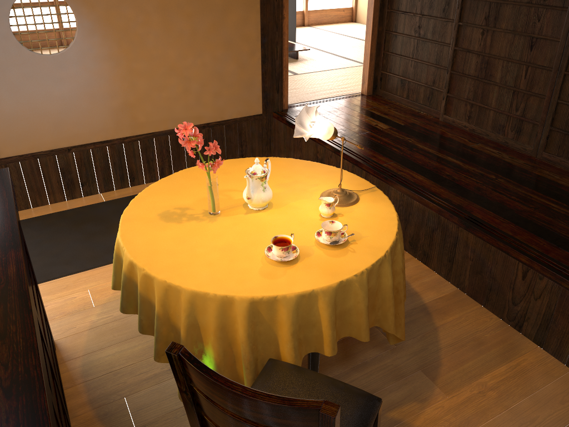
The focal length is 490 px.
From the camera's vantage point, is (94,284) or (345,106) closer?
(94,284)

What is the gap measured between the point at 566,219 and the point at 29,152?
143 inches

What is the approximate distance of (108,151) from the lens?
3934 mm

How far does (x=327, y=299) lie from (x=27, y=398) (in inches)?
42.0

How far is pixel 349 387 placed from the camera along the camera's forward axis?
1707 millimetres

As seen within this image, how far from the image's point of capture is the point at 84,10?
136 inches

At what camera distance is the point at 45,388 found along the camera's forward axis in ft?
3.54

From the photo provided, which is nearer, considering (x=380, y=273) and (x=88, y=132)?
(x=380, y=273)

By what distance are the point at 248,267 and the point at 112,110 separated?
242 cm

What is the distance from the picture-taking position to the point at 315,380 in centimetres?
172

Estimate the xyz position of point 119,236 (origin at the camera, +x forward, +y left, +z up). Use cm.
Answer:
(216, 72, -16)

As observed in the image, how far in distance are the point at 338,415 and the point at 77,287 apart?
7.65 feet

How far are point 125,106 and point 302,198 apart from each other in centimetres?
206

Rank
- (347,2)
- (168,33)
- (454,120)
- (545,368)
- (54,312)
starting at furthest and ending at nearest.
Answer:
(347,2), (454,120), (168,33), (54,312), (545,368)

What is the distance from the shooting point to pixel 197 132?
7.23 ft

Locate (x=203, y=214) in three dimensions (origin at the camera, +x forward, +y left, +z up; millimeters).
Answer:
(2329, 382, -71)

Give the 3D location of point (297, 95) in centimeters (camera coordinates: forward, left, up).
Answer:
(503, -13, 106)

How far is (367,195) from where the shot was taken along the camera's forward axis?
2504mm

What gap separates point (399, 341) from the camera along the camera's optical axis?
2456 millimetres

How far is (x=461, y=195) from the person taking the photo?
10.0 ft

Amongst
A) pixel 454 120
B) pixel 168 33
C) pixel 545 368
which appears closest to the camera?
pixel 545 368

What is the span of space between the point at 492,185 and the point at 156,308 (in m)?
2.28
